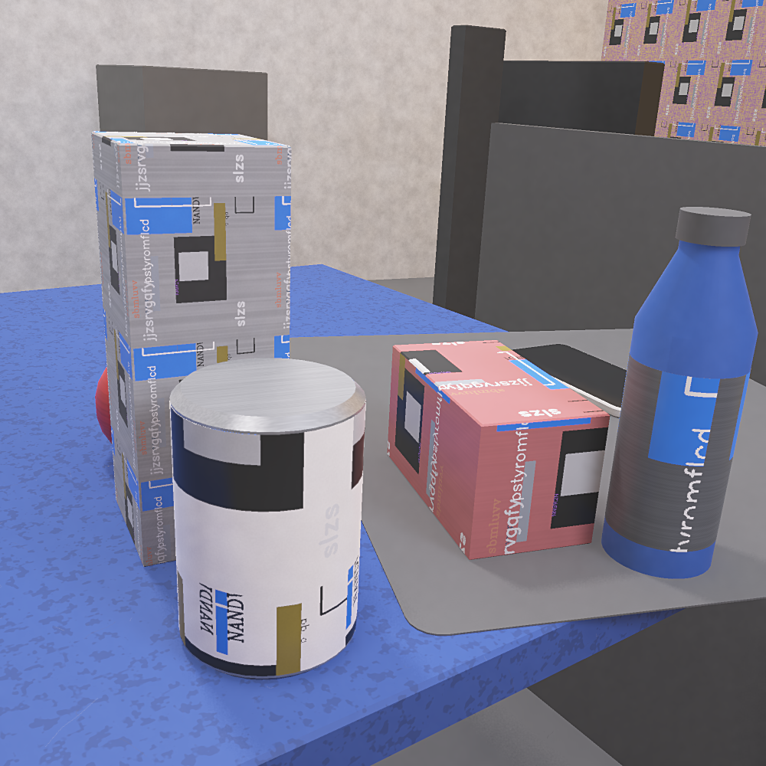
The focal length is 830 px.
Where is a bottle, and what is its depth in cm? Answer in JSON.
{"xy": [682, 402], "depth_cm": 37.6}
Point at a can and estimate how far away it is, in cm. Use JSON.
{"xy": [267, 514], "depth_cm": 29.5}
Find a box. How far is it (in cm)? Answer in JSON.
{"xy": [495, 446], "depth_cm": 39.4}
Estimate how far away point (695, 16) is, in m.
3.580
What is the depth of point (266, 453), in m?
0.288
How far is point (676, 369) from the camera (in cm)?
37.3
